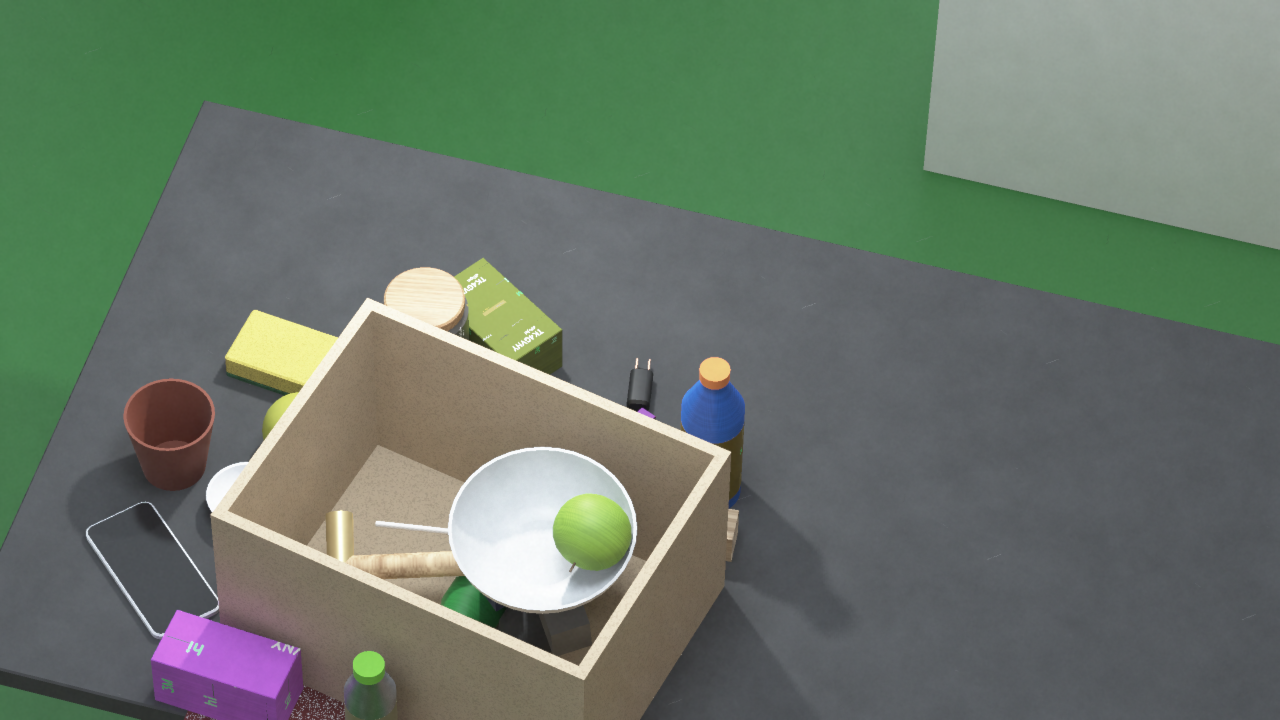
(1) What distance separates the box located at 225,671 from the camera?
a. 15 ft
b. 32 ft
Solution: a
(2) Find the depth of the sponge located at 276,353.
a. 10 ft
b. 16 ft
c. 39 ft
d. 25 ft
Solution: b
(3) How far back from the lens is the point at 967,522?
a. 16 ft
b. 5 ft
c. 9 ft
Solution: a
